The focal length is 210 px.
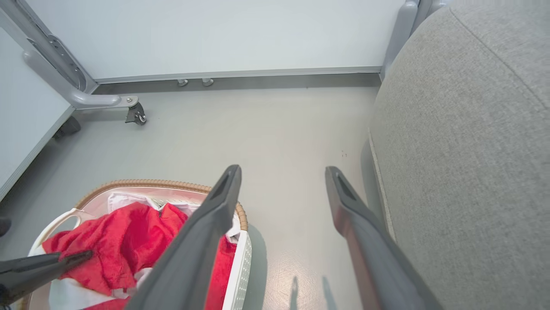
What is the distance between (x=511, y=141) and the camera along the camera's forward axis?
0.474 feet

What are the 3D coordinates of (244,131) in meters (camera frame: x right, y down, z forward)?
(-0.084, -0.064, 0.593)

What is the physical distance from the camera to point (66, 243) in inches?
10.91

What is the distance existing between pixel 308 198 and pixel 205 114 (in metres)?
0.412

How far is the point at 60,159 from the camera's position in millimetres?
613

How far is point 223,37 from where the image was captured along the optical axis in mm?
556

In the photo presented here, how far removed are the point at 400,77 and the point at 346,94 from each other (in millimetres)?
366

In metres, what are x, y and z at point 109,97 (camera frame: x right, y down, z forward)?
(-0.489, -0.171, 0.614)

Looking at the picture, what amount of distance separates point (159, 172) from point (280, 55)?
0.451m

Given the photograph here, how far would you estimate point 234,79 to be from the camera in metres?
0.745

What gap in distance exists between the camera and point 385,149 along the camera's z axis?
318 mm

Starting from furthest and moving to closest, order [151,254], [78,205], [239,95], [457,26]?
1. [239,95]
2. [78,205]
3. [151,254]
4. [457,26]

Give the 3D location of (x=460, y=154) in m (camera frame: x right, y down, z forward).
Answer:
(0.159, 0.000, 0.176)

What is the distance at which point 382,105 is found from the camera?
0.337 metres

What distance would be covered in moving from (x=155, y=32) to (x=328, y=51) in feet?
1.548

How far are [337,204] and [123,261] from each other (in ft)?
1.005

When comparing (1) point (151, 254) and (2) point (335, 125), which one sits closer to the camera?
(1) point (151, 254)

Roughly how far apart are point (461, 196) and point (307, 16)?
49.7 centimetres

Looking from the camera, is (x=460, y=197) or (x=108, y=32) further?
(x=108, y=32)

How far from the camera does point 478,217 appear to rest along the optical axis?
6.02 inches

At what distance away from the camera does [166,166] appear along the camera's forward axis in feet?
1.809

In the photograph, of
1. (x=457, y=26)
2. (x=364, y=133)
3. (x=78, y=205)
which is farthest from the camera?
(x=364, y=133)

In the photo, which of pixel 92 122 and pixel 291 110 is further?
pixel 92 122
